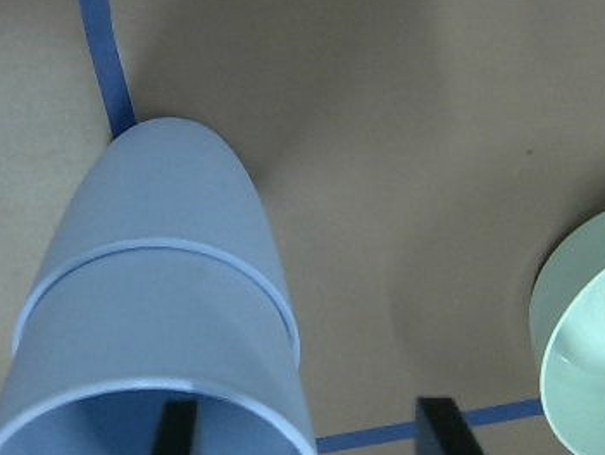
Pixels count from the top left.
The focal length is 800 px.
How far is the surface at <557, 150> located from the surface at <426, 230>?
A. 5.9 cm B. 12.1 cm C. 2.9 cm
A. 5.9 cm
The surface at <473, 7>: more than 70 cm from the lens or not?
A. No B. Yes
A. No
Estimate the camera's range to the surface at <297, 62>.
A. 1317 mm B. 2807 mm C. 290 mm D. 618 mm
C. 290 mm
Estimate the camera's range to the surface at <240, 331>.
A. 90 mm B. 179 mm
B. 179 mm
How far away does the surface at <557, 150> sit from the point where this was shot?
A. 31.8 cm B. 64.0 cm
A. 31.8 cm
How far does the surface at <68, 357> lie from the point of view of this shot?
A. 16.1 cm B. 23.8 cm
A. 16.1 cm
